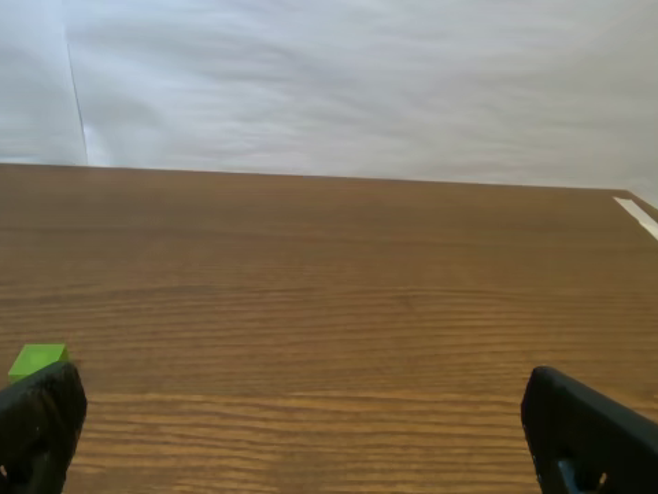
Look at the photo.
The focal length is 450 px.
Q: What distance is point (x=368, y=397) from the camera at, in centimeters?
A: Roughly 31.4 cm from the viewpoint.
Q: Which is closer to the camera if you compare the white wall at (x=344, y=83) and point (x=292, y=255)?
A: Point (x=292, y=255) is closer.
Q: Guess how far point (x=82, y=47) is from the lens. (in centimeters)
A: 51.1 cm, roughly.
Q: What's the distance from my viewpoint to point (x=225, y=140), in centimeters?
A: Somewhere near 59.1 cm.
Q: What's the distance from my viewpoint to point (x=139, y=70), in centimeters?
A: 53.2 cm or so.
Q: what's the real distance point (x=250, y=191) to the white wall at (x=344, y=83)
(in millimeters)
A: Straight line: 181 mm.
